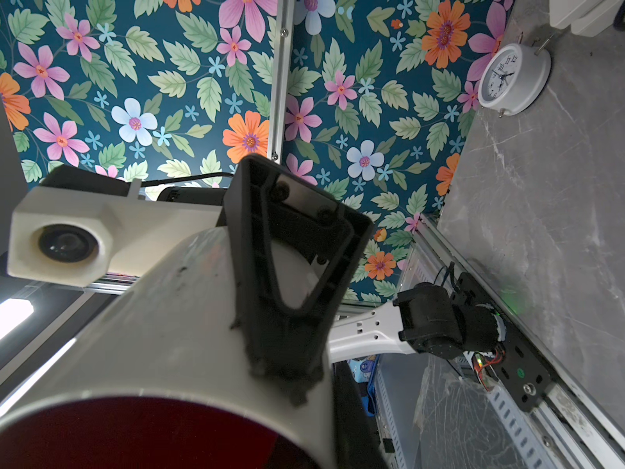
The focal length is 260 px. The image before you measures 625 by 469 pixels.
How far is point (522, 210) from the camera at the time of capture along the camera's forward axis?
371mm

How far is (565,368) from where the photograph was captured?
0.974ft

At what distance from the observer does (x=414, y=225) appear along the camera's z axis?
2.253 ft

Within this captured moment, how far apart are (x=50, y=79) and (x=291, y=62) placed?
48.3 cm

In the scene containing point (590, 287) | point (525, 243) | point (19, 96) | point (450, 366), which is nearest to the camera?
point (590, 287)

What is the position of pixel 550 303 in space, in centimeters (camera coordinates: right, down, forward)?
(29.9, 8.2, 32.1)

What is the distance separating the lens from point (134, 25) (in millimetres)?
496

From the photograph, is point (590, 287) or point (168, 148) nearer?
point (590, 287)

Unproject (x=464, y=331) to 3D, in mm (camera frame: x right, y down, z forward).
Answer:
(217, 130, 372)

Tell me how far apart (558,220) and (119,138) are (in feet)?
2.63

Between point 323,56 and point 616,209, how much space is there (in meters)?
0.50

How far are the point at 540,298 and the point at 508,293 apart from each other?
0.05 metres

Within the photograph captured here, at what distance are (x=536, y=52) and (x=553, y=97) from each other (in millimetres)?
63

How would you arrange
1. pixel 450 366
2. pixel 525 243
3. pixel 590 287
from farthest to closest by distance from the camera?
pixel 450 366
pixel 525 243
pixel 590 287

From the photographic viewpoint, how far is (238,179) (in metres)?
0.10

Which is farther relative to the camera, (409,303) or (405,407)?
(405,407)

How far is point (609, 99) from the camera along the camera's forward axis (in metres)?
0.27

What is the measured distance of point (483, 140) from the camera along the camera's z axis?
46.8 cm

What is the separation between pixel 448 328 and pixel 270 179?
34.0 centimetres

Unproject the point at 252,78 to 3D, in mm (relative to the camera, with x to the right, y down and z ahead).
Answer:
(-122, -298, 532)

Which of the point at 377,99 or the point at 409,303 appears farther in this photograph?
the point at 377,99

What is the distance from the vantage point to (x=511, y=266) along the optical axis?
0.38m

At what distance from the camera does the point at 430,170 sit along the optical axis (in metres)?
0.62
